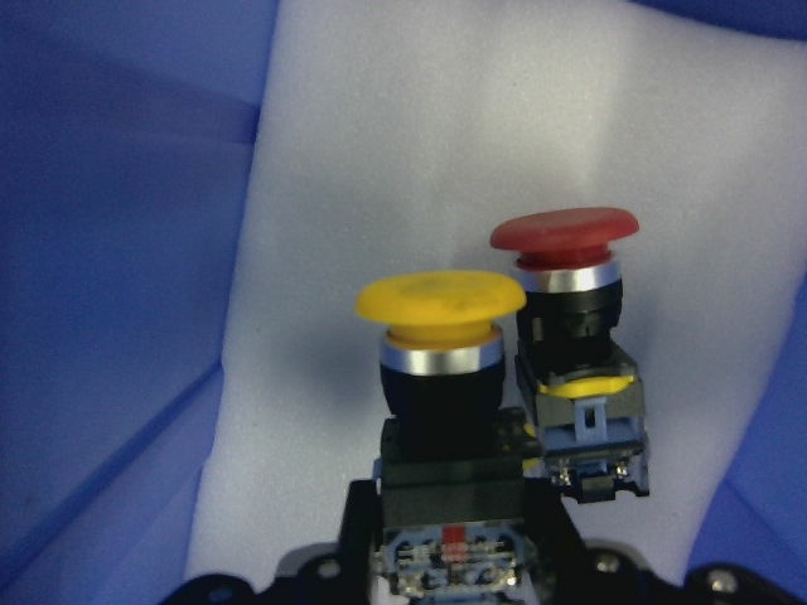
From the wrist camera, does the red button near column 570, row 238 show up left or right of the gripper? right
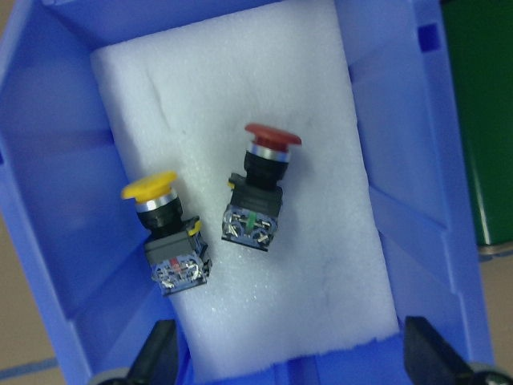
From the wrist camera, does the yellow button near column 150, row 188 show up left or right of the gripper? left
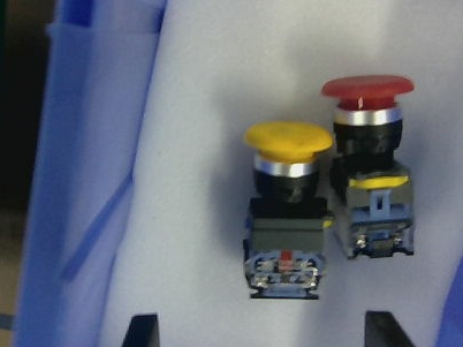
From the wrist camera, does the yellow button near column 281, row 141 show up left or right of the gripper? right
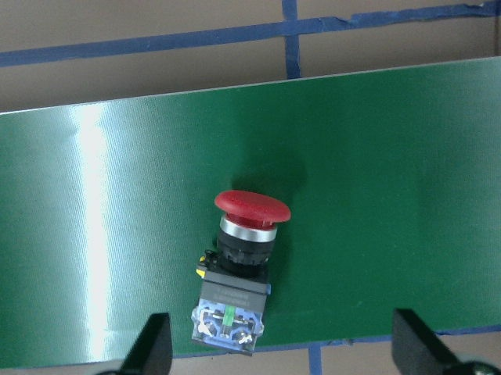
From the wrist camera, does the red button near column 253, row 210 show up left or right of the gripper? left
